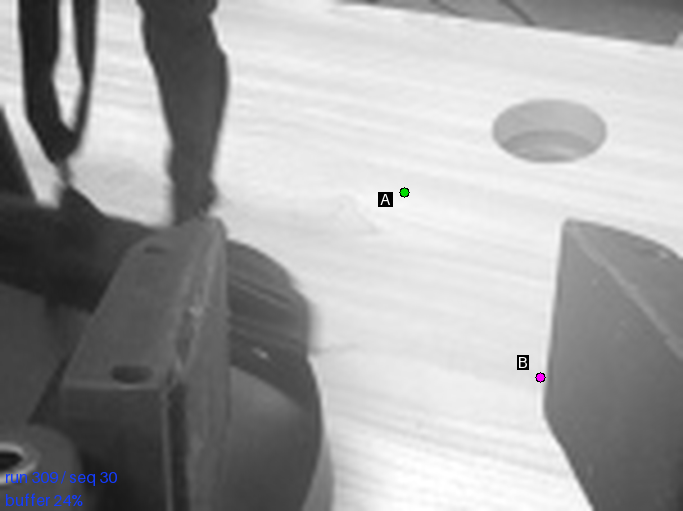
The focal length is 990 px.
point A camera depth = 0.416 m
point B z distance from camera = 0.334 m
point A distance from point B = 0.114 m
